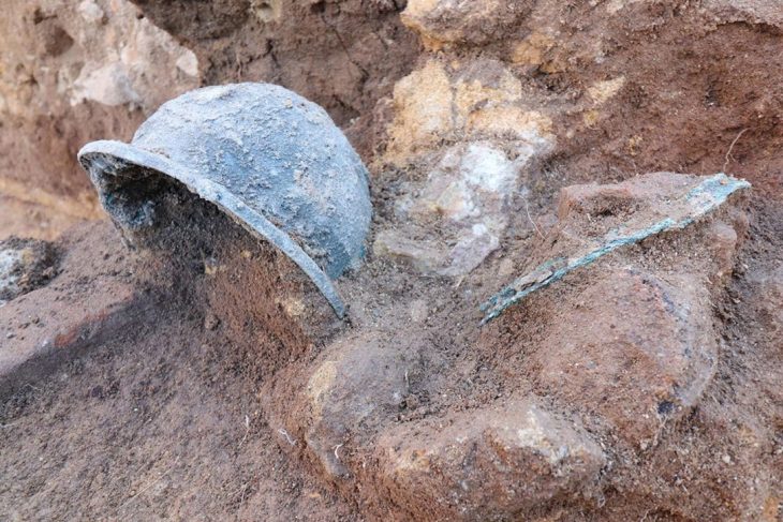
Operator: Any idea how wide the stone at (630, 299) is? Use centimetres. Roughly is fine. Tell me briefly.
Robot: About 13 centimetres.
Operator: From where this photo was taken, how far away is the stone at (630, 299)? Use centimetres. Roughly is fine. Tell me briefly.
Robot: Close to 68 centimetres.
